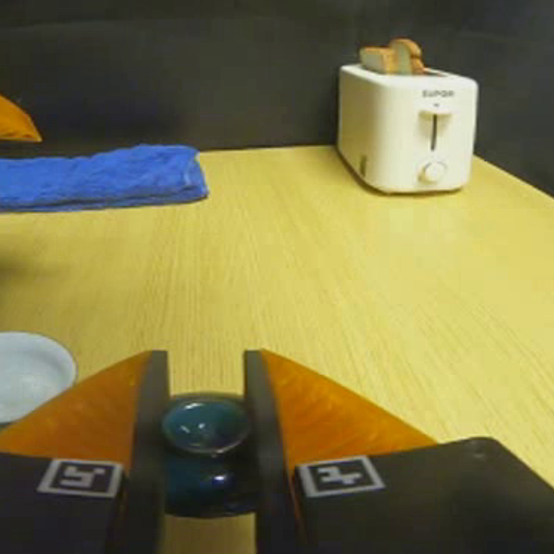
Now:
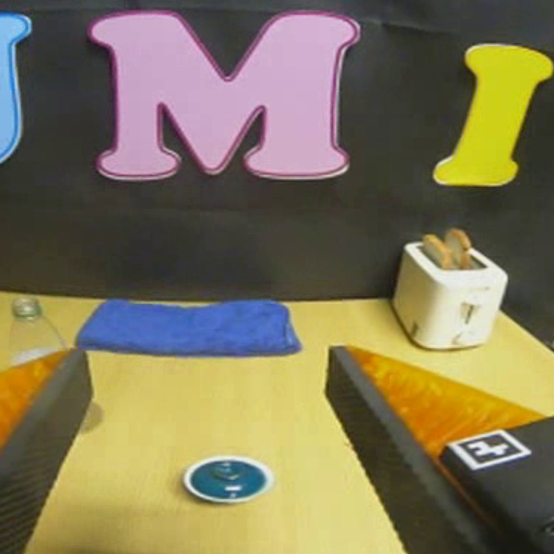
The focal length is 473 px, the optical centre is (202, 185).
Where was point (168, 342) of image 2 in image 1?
[25, 183]
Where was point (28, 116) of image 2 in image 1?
out of view
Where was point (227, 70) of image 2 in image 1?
out of view
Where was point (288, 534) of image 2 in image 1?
hidden
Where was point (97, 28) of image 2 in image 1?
out of view
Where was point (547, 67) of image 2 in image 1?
out of view
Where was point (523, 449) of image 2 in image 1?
on the gripper
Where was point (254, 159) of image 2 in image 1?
out of view
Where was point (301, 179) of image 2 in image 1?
out of view
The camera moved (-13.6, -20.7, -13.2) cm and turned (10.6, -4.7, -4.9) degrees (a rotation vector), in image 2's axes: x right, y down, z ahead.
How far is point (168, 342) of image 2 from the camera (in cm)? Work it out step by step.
Same point in image 1: (25, 183)
Lens distortion: too large to triangulate
Depth by eye ≈ 75.7 cm
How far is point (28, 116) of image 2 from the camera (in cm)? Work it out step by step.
Same point in image 1: out of view, so can't triangulate
Depth by eye ≈ 73.1 cm
